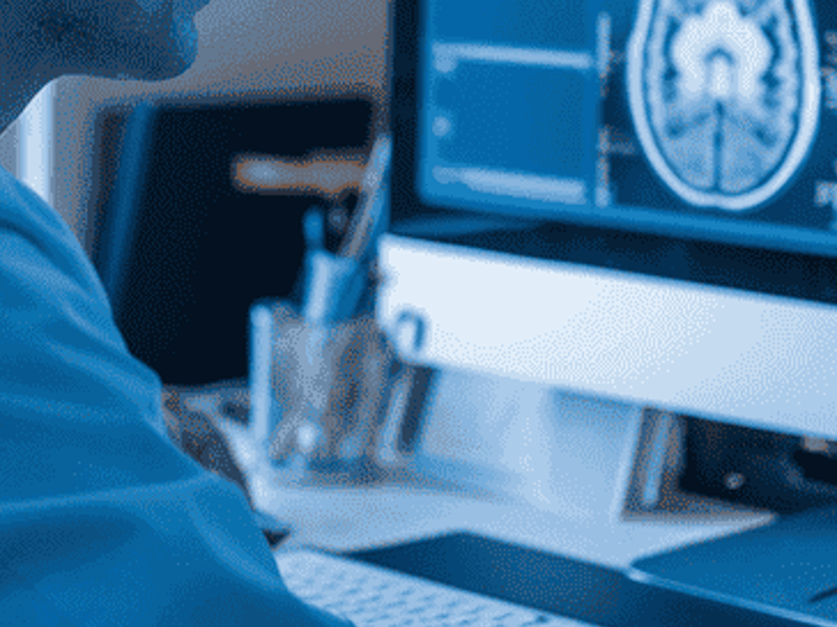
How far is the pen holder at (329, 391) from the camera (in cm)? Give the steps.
Edges: (290, 305), (290, 480)
Physical size ≈ 12.1 cm
Size in pixels = 480 - 305 = 175 px
Focal length ≈ 2130 px
Distance from the camera = focal length × physical size / size in pixels = 2130 × 12.1 / 175 = 147.3 cm
